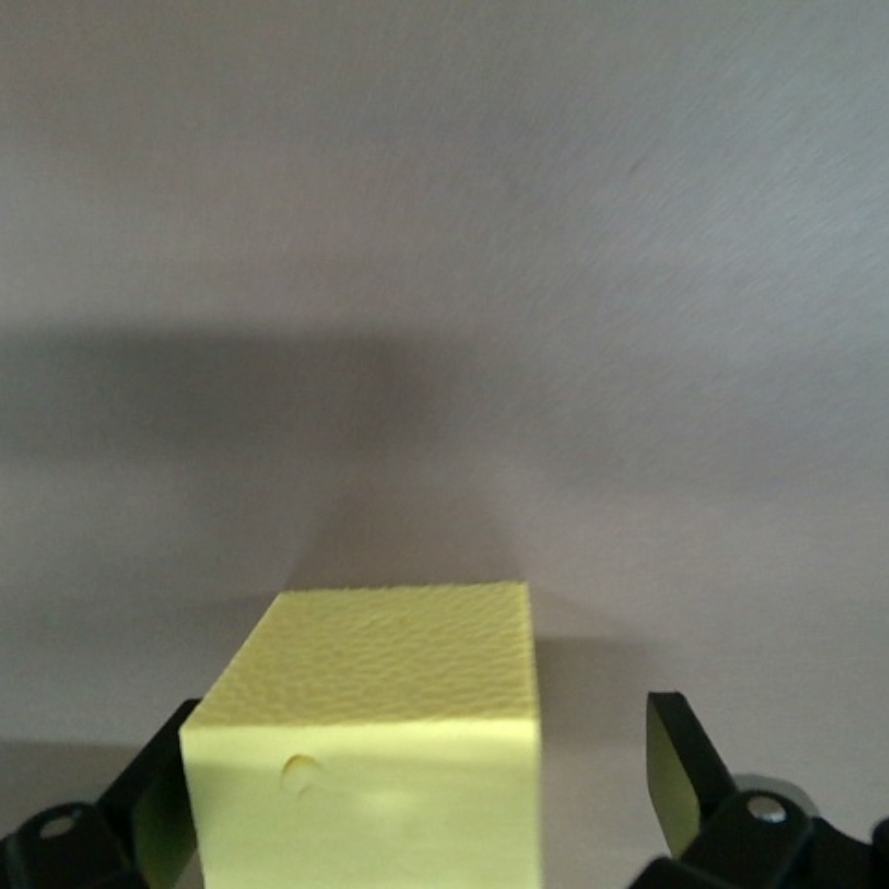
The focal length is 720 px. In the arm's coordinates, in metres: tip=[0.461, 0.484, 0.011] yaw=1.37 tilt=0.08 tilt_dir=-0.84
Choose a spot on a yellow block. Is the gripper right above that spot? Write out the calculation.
Yellow block: at (362, 749)
Where the gripper would land: (437, 708)
Error right in the image ~ -0.006 m
Error up in the image ~ 0.020 m (measured parallel to the ground, though from here the point appears below the landing spot)
Image right, in the arm's axes = (cos(yaw), sin(yaw)) = (cos(1.37), sin(1.37)) = (0.199, 0.980)
Image up, in the arm's axes = (-sin(yaw), cos(yaw)) = (-0.980, 0.199)
Move = error right * image right + error up * image up = -0.006 * (0.199, 0.980) + 0.020 * (-0.980, 0.199) = (-0.021, -0.002) m
New position = tip + move = (0.461, 0.484) + (-0.021, -0.002) = (0.440, 0.482) m
Length of the move = sqrt((-0.021)**2 + (-0.002)**2) = 0.021 m
Lined up (within 0.02 m)? 0.021 >= 0.02, so no
